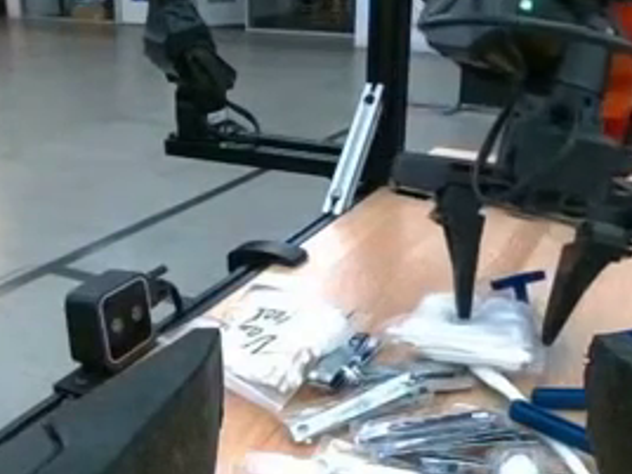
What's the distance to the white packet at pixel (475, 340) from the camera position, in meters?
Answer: 0.465
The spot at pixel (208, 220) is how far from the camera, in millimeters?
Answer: 2960
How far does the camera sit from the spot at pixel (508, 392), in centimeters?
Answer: 42.8
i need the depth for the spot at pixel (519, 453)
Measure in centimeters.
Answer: 37.3
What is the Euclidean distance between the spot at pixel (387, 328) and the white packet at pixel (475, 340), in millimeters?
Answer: 62
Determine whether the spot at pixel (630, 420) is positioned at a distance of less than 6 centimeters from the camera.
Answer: no
